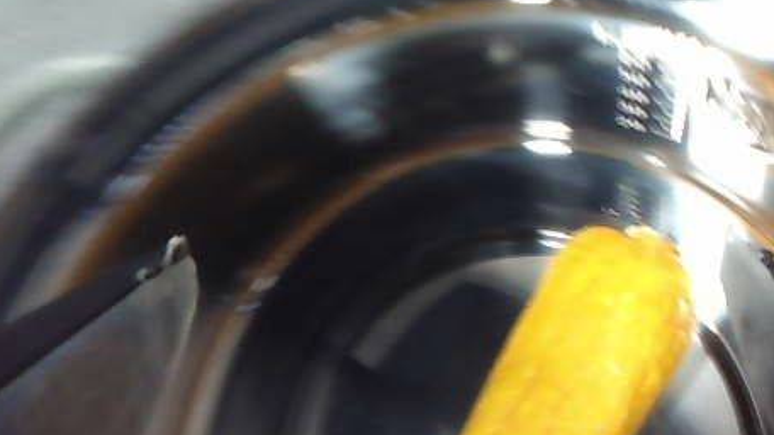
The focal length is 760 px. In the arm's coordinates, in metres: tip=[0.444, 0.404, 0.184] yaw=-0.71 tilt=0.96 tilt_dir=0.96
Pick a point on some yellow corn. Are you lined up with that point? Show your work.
Yellow corn: pixel (588, 372)
Going straight down, the gripper lands at: (499, 366)
Gap right in the picture ≈ 0.022 m
Gap up in the picture ≈ -0.002 m
Picture right, in the arm's axes = (cos(yaw), sin(yaw)) = (cos(-0.71), sin(-0.71)) = (0.758, -0.652)
Picture up, in the arm's axes = (-sin(yaw), cos(yaw)) = (0.652, 0.758)
Move = gap right × picture right + gap up × picture up = 0.022 × (0.758, -0.652) + (-0.002) × (0.652, 0.758) = (0.015, -0.016) m
Goal = tip + move = (0.444, 0.404) + (0.015, -0.016) = (0.459, 0.388) m
Distance to move = √(0.015² + (-0.016)²) = 0.022 m
Lined up (within 0.02 m)? 0.022 ≥ 0.02, so no
